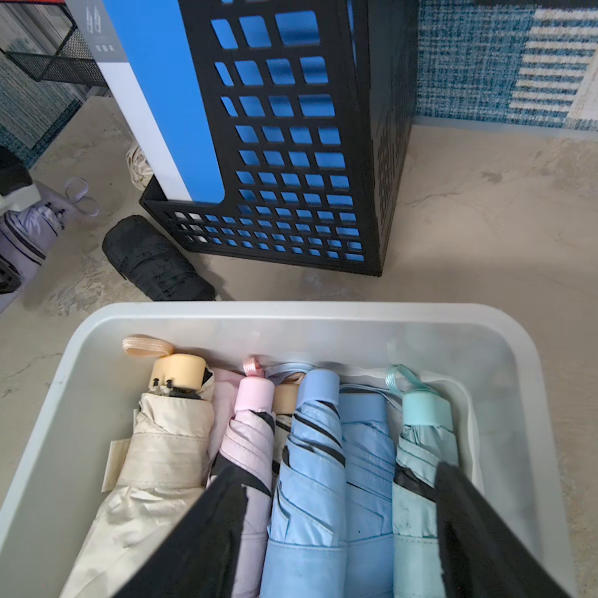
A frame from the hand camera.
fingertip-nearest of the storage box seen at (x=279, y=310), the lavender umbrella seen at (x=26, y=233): storage box
